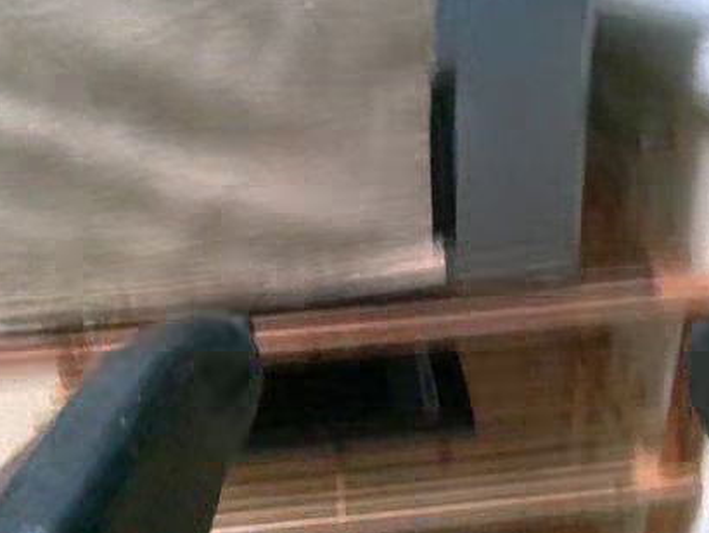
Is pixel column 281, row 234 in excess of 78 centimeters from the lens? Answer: No
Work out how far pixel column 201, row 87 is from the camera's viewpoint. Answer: From the lens, pixel column 201, row 87 is about 42.5 centimeters away.
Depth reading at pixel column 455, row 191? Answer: Judging by eye, pixel column 455, row 191 is 47.1 centimeters from the camera.
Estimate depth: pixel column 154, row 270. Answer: Pixel column 154, row 270 appears at a camera distance of 48.6 centimeters.
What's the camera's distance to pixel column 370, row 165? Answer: Seen from the camera, pixel column 370, row 165 lies at a depth of 45.4 centimeters.
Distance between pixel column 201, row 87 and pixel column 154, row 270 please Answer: Measured in 3D, the distance from pixel column 201, row 87 to pixel column 154, row 270 is 13.2 centimeters.
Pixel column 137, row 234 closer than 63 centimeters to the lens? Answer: Yes
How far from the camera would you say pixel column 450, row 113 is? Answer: The scene depth at pixel column 450, row 113 is 44.3 centimeters.
